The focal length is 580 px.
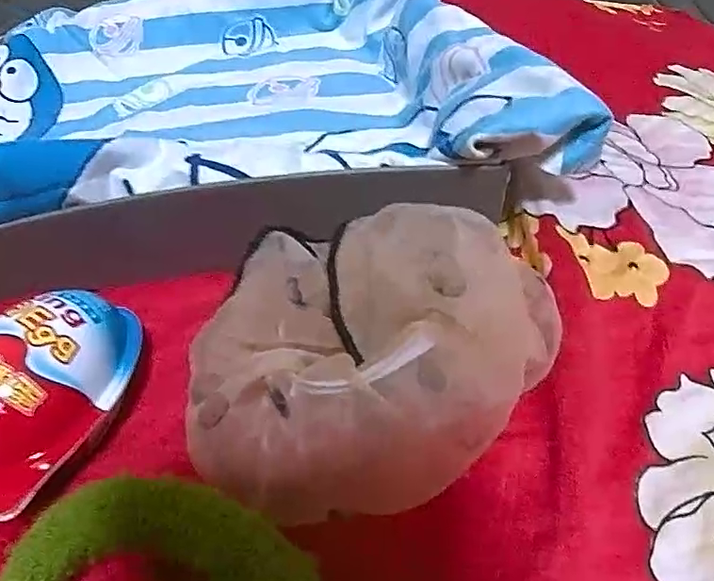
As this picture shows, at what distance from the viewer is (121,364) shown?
154 millimetres

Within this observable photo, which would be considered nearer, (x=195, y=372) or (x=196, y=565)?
(x=196, y=565)

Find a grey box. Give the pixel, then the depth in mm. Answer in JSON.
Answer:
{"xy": [170, 234], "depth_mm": 189}

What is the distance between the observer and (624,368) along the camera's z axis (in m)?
0.16

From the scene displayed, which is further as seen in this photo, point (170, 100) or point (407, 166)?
point (170, 100)

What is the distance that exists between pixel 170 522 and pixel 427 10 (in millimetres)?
253

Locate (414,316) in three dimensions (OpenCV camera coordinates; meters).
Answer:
(0.012, 0.005, 0.123)

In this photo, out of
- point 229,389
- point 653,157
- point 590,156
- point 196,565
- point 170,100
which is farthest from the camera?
point 170,100

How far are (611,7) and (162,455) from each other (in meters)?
0.51

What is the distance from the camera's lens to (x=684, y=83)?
0.32 m

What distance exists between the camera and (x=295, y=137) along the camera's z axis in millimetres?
261

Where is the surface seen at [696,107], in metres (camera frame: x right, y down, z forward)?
(0.201, -0.125, 0.296)

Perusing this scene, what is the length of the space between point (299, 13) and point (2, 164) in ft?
0.80

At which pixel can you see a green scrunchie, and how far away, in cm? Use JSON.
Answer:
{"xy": [86, 555], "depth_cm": 10.7}

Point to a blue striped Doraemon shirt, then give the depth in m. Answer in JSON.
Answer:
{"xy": [170, 92], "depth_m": 0.312}

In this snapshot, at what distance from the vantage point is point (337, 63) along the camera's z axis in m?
0.33

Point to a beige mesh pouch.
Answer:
(378, 366)

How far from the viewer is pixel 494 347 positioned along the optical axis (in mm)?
113

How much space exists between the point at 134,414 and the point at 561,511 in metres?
0.12

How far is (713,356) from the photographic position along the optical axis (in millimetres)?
161

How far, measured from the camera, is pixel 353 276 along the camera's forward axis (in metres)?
0.13
